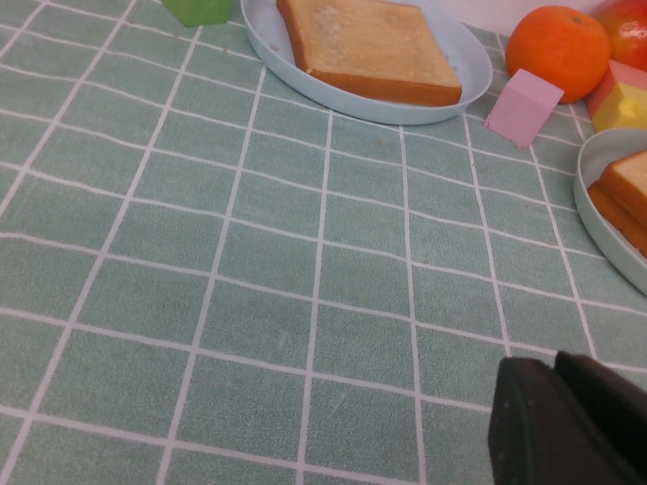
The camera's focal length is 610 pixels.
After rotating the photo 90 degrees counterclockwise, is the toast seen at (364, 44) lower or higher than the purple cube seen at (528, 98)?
Lower.

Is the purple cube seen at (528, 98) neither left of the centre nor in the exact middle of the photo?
Yes.

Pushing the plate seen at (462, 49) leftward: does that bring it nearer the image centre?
Yes.

